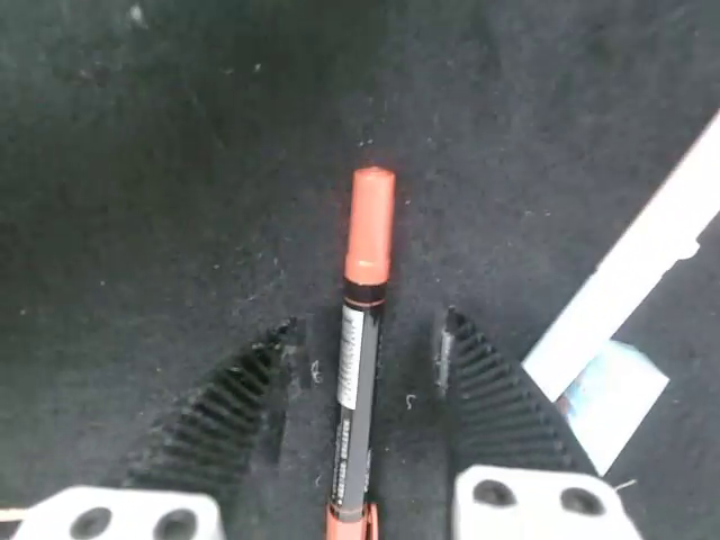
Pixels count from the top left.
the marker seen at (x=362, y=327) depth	130 mm
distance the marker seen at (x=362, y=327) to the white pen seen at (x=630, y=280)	67 mm
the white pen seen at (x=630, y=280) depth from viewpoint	124 mm
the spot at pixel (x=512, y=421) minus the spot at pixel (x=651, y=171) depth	-25 mm
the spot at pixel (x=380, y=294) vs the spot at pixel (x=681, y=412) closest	the spot at pixel (x=380, y=294)
